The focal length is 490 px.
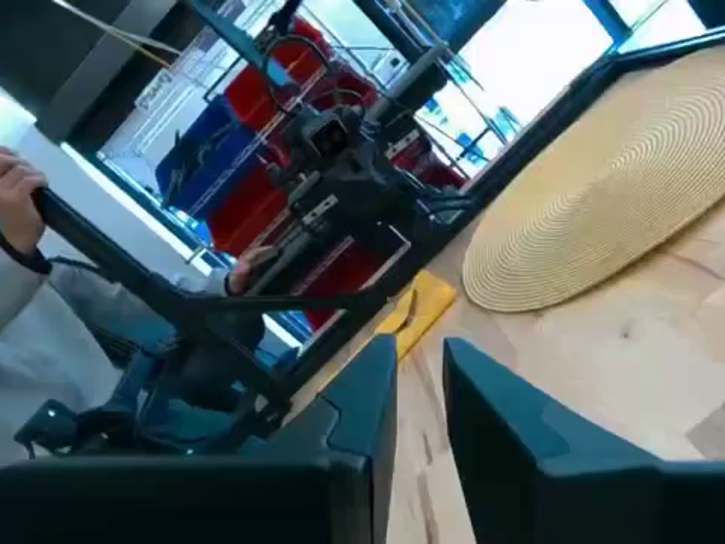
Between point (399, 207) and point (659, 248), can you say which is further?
point (399, 207)

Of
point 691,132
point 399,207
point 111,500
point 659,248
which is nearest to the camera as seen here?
point 111,500

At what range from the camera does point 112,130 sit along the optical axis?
6.017 feet

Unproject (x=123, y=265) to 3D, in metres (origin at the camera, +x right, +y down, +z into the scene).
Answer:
(-0.364, -0.010, 0.750)

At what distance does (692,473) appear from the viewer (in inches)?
1.35

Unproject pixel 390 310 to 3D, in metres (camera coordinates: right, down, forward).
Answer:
(0.043, 0.059, 0.749)

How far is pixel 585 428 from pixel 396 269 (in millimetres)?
715

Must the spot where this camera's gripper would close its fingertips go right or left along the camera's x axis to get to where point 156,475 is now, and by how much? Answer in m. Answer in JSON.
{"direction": "left", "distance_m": 0.027}

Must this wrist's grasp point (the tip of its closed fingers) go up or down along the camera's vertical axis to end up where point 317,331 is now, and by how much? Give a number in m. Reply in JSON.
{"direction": "down", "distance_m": 0.087}

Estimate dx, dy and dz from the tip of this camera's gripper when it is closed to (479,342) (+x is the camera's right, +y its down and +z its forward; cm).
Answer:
(10.3, 5.0, 37.2)

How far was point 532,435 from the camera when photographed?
0.062m

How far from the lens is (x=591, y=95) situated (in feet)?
2.386

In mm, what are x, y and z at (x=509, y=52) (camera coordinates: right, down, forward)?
(626, -932, 2055)

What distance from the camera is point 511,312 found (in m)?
0.471

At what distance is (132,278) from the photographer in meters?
0.756

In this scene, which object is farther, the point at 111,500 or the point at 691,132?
the point at 691,132

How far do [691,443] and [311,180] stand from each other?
45.4 centimetres

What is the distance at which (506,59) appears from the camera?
2.063 metres

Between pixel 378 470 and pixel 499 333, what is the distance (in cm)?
42.3

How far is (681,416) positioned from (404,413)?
0.906 ft

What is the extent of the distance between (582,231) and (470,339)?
0.152 metres

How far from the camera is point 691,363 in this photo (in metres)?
0.282

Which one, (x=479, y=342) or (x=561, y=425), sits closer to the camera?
(x=561, y=425)

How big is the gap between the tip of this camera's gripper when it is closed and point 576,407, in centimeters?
26.5

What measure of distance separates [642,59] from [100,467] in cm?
80.5

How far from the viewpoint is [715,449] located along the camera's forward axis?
238 mm

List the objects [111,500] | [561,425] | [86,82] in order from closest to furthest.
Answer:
[111,500]
[561,425]
[86,82]
